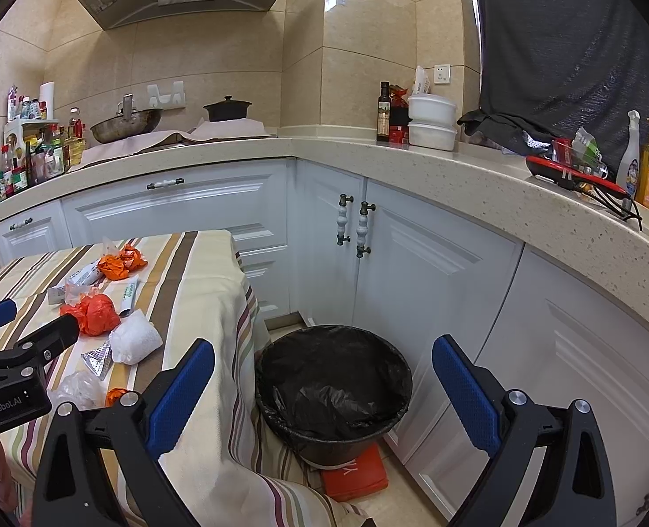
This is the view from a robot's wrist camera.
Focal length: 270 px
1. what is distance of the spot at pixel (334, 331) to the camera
Approx. 541 mm
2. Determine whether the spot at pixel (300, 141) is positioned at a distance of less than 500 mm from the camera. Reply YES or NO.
NO
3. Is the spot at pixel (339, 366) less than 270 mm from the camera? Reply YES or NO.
NO
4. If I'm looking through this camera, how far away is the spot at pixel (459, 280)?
Approx. 356 mm
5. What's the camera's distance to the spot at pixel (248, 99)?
Approx. 1138 mm
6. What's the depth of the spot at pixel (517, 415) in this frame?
Approx. 55 mm
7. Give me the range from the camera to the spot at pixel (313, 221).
Approx. 795 mm
